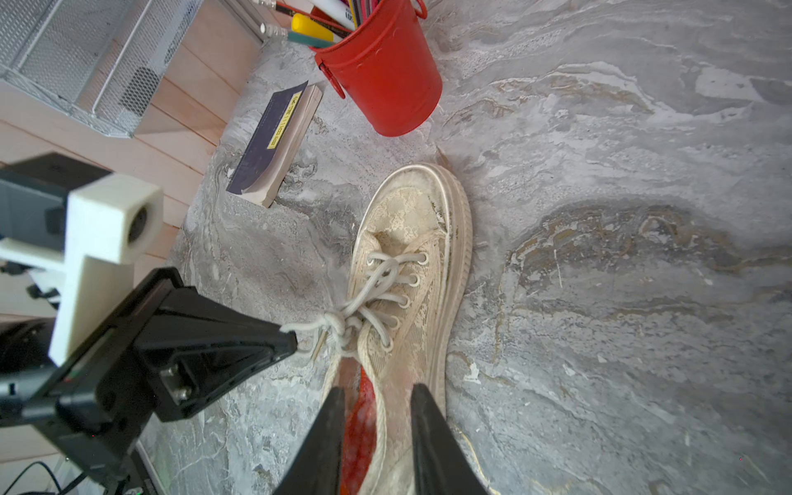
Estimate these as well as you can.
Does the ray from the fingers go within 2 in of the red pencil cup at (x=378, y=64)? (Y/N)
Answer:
N
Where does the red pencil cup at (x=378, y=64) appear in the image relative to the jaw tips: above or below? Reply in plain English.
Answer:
The red pencil cup at (x=378, y=64) appears above the jaw tips in the image.
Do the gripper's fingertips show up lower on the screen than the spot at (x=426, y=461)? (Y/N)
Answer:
N.
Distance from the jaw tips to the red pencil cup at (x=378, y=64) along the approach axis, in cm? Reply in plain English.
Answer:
The forward distance from the fingertips along the gripper's pointing direction to the red pencil cup at (x=378, y=64) is 22.2 cm.
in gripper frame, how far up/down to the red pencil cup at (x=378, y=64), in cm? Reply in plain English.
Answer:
The gripper's vertical error to the red pencil cup at (x=378, y=64), expressed in its own frame, is 11.1 cm up.
